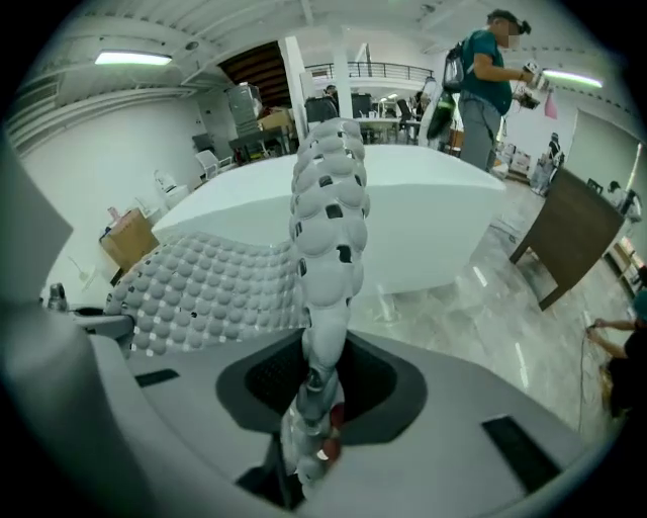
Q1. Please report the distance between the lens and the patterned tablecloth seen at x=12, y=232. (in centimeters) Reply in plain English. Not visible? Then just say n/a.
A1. n/a

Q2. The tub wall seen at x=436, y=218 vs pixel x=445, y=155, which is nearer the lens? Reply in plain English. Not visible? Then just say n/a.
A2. Between the tub wall seen at x=436, y=218 and pixel x=445, y=155, the one closer to the camera is the tub wall seen at x=436, y=218.

